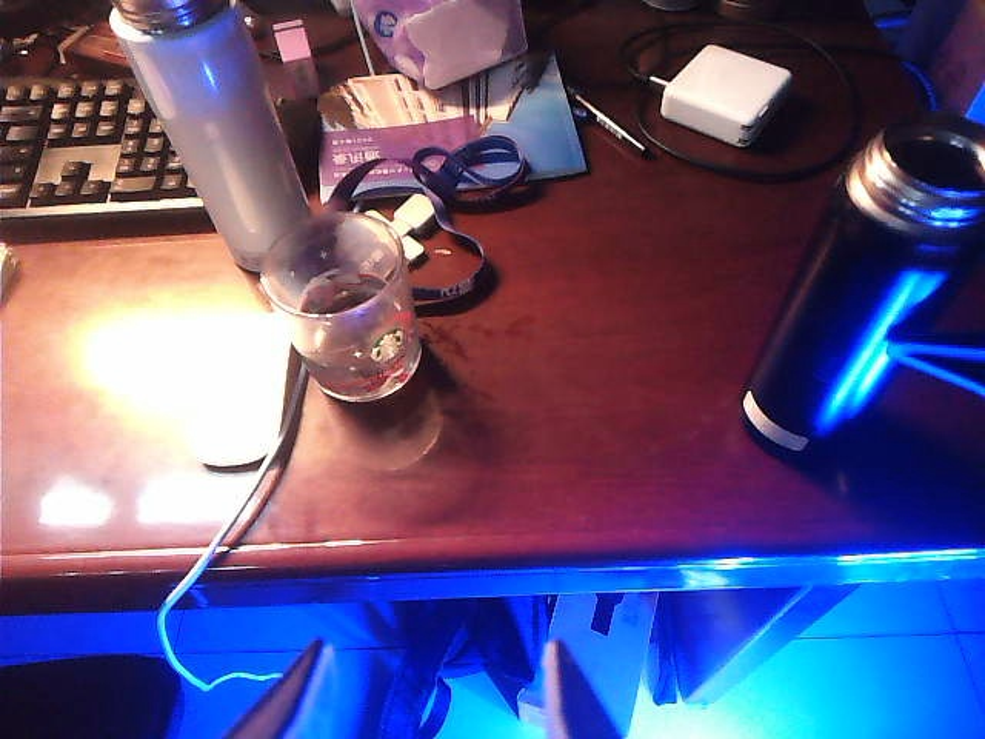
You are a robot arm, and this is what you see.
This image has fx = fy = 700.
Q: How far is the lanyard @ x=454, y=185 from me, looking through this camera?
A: 21.3 in
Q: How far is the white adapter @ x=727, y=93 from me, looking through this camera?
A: 22.1 in
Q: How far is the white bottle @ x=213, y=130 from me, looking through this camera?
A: 16.0 in
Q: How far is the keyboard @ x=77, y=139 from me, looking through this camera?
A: 21.6 in
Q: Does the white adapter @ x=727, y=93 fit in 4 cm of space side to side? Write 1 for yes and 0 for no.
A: 0
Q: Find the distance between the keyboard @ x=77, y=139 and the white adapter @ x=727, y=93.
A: 20.2 in
